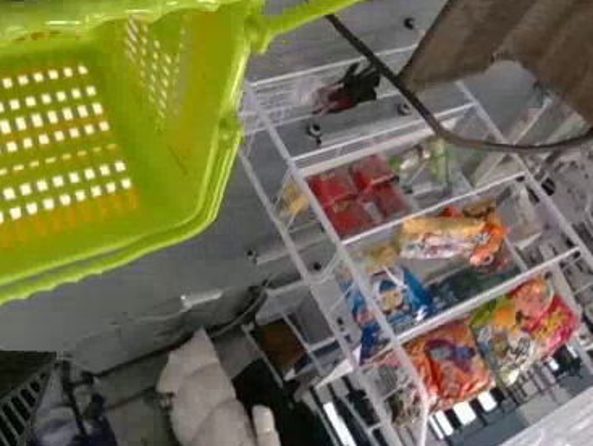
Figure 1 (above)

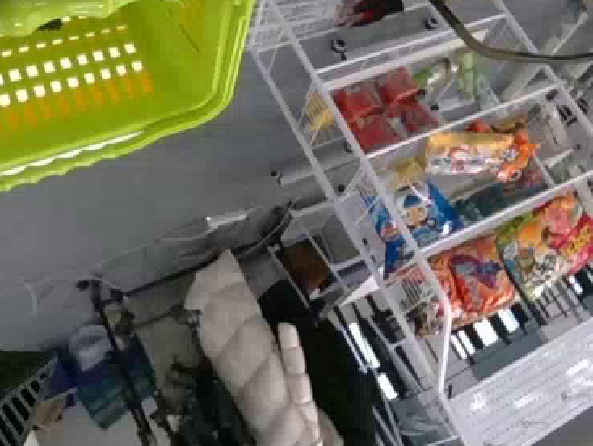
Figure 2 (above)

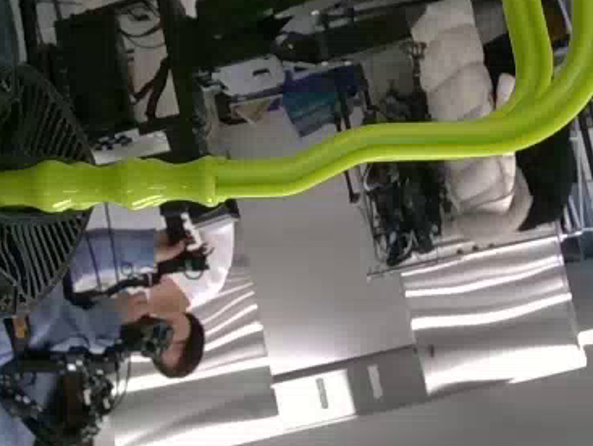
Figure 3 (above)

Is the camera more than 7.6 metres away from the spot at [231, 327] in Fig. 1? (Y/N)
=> N
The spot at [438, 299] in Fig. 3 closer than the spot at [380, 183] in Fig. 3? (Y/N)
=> N
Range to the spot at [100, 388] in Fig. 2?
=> 4.1 metres
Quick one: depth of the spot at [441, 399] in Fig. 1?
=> 1.8 metres
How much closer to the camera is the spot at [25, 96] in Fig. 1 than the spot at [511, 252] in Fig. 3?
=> 3.4 metres
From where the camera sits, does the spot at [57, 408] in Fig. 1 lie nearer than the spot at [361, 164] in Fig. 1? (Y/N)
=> N
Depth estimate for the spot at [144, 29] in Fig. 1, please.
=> 0.4 metres
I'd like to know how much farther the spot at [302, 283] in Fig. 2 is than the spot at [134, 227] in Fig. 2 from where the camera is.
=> 1.0 metres
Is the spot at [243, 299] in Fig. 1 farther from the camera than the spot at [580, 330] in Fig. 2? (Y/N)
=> Y
